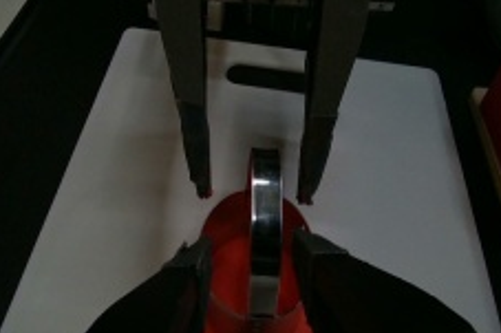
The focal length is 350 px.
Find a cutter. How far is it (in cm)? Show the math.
Location: (268, 234)
Edge pixels: (250, 233), (281, 233)
Size in pixels = 281 - 250 = 31 px
Actual size: about 1.3 cm
Depth = focal length * actual size / size in pixels = 350 * 1.3 / 31 = 14.7 cm
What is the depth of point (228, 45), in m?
0.343
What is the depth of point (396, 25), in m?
0.373
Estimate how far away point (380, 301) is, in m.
0.085
